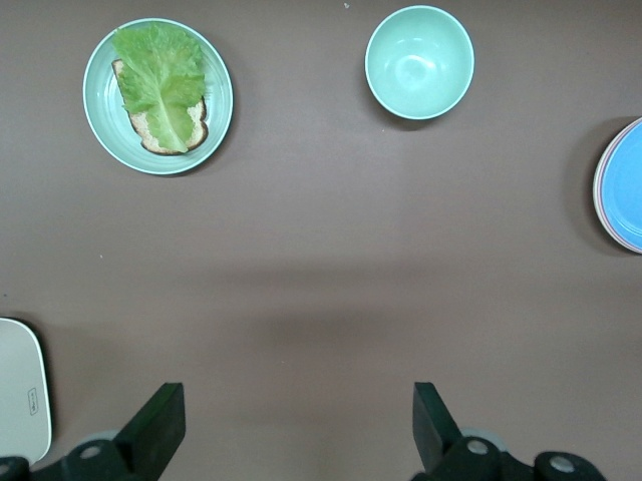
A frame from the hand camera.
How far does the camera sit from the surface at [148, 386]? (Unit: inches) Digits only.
23.6
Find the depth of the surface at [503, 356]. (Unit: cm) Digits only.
58.6
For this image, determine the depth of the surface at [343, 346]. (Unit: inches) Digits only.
23.0
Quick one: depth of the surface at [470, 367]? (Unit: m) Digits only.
0.589
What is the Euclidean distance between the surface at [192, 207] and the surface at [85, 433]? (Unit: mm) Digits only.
404
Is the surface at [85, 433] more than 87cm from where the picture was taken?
No.
